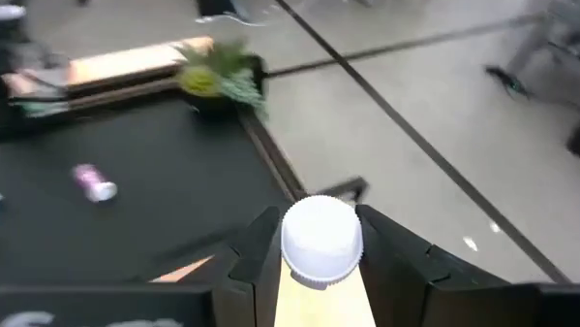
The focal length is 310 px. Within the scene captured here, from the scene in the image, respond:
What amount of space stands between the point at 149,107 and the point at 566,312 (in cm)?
61.9

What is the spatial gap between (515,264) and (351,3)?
8.048ft

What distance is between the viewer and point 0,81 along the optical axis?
44.9 cm

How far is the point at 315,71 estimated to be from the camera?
2.165m

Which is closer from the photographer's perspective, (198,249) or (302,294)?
(302,294)

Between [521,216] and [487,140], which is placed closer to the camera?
[521,216]

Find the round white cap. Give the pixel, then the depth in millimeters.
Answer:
[321,239], 93 millimeters

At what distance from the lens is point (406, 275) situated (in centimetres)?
6.7

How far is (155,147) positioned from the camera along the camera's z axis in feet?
1.673

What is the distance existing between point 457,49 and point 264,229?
114.53 inches

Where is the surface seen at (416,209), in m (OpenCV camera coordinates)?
(0.611, 0.220, 1.515)

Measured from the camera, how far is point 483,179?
1.668 metres

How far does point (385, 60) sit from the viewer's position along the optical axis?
231.0cm

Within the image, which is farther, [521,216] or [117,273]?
[521,216]

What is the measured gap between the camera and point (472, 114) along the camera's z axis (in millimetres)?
1998

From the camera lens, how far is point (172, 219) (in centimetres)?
43.3

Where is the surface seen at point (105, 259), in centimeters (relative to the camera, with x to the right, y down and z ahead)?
(-23.4, 12.1, 38.9)

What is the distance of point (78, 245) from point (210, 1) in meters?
2.542
